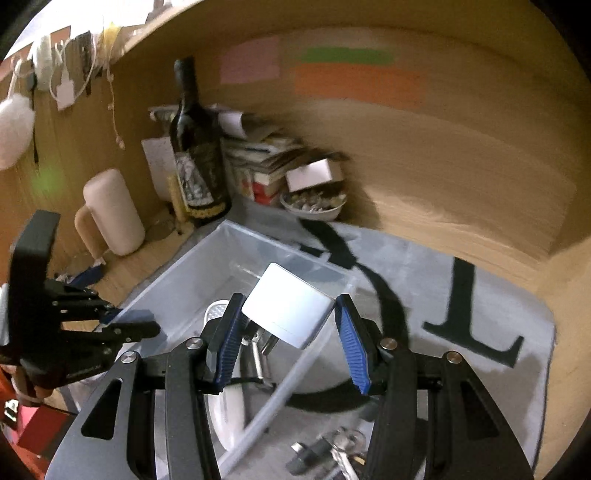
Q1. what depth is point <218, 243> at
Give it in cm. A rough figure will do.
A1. approx. 26cm

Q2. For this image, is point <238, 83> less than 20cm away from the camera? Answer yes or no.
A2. no

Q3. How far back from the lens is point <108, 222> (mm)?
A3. approx. 295mm

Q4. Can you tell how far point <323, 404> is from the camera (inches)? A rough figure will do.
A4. approx. 7in

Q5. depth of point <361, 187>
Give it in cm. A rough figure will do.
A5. approx. 38cm

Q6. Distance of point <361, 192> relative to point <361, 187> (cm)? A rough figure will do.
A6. approx. 1cm

